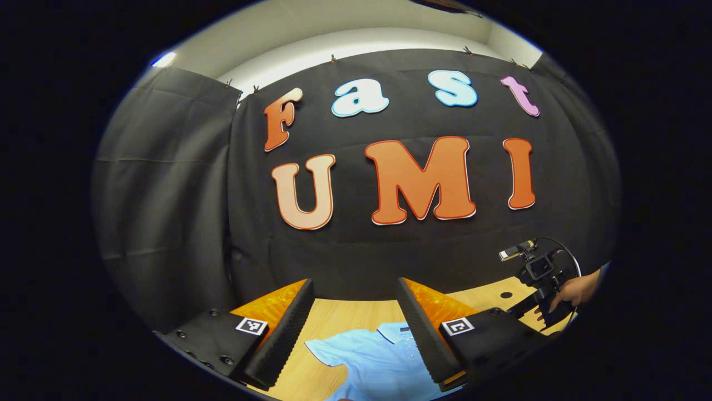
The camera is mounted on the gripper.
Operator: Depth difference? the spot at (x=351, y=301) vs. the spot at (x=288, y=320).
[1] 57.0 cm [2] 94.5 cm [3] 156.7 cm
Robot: 1
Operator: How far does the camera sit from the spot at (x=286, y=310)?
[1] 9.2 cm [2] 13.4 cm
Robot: 1
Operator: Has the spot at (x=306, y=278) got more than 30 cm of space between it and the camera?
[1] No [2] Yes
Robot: 2
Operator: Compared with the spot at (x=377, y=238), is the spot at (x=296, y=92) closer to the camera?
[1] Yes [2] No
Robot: 2
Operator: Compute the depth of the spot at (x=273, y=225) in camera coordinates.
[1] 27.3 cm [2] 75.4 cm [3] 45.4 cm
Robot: 2
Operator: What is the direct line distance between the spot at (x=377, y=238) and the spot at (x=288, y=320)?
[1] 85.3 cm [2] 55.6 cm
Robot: 2
